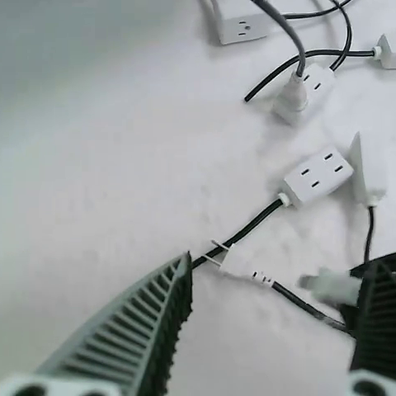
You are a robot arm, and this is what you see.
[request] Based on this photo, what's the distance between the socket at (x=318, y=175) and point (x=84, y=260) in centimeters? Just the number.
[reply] 17.3
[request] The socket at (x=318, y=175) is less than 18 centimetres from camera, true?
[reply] no
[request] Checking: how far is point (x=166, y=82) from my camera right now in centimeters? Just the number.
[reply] 29.3
